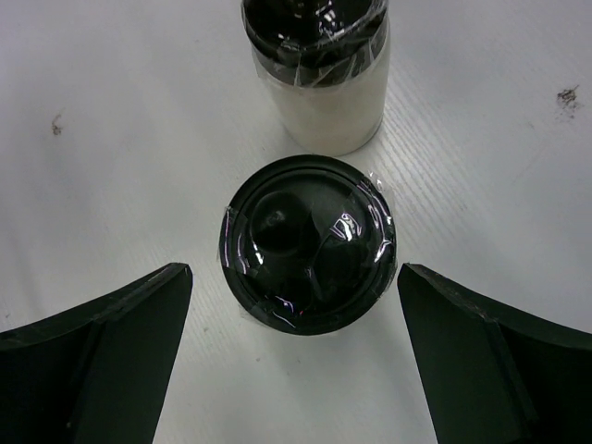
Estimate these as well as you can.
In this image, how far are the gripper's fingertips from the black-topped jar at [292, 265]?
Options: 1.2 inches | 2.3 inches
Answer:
1.2 inches
